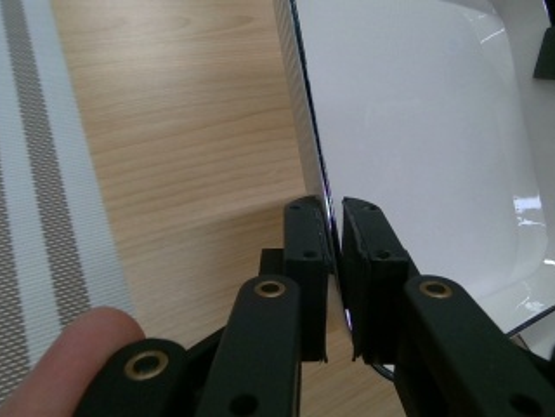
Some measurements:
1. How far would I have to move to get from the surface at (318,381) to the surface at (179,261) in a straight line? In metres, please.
0.082 m
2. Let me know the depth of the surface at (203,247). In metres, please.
0.183 m
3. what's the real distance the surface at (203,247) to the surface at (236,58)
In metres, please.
0.149 m
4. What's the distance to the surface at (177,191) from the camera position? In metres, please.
0.196 m
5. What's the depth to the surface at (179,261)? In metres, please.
0.177 m
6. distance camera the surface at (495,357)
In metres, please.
0.052 m
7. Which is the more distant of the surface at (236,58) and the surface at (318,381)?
The surface at (236,58)
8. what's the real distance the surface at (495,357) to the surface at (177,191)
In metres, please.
0.168 m
